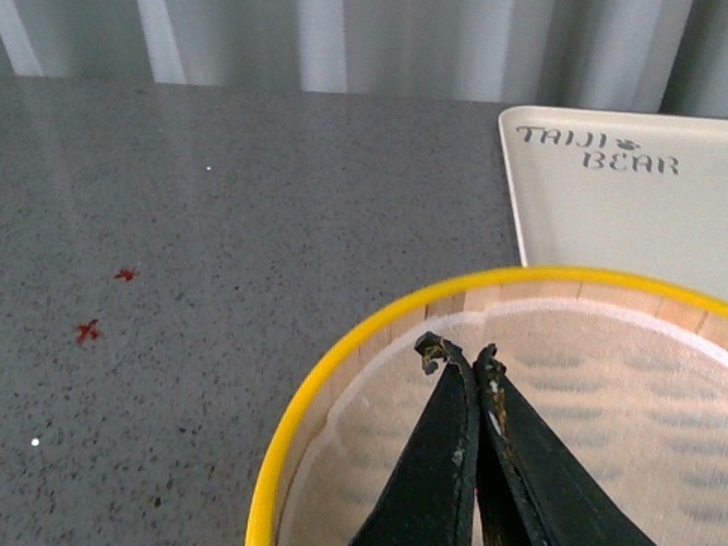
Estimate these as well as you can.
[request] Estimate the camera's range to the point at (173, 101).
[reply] Around 60 cm.
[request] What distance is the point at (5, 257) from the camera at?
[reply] 38 cm or so.
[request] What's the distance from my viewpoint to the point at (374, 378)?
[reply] Around 21 cm.
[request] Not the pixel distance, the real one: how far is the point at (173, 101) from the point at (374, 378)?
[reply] About 48 cm.
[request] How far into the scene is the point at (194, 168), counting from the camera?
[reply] Estimated at 48 cm.
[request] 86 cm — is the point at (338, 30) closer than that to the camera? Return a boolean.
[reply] true
